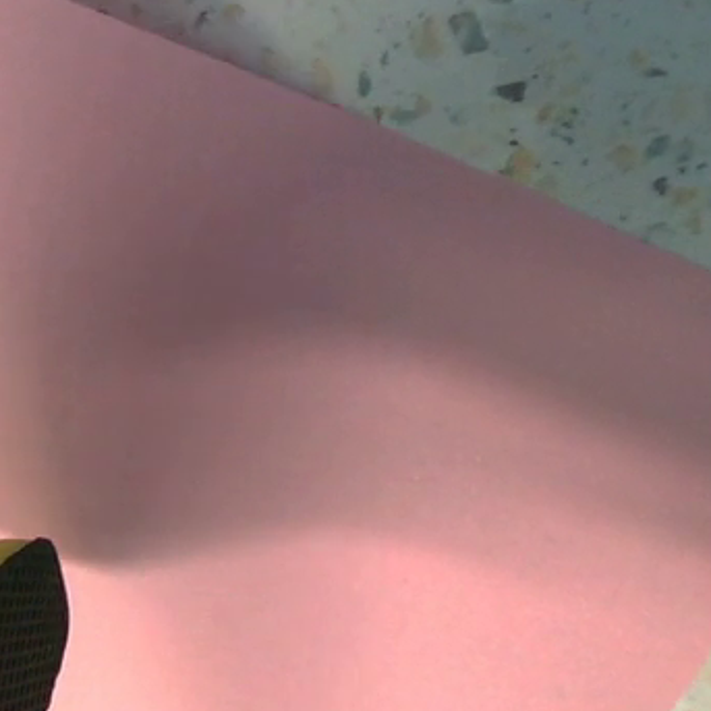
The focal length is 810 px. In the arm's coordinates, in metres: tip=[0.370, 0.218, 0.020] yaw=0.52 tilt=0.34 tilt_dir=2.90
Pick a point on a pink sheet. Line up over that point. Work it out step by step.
Pink sheet: at (399, 457)
Going straight down, the gripper lands at: (406, 546)
Offset right in the image ≈ 0.000 m
Offset up in the image ≈ 0.012 m
Image right, in the arm's axes = (cos(yaw), sin(yaw)) = (cos(0.52), sin(0.52)) = (0.868, 0.497)
Image up, in the arm's axes = (-sin(yaw), cos(yaw)) = (-0.497, 0.868)
Move = offset right × image right + offset up × image up = 0.000 × (0.868, 0.497) + 0.012 × (-0.497, 0.868) = (-0.006, 0.010) m
Goal = tip + move = (0.370, 0.218) + (-0.006, 0.010) = (0.364, 0.228) m
Distance to move = √((-0.006)² + 0.010²) = 0.012 m
Lined up to begin with (within 0.02 m)? 0.012 < 0.02, so yes
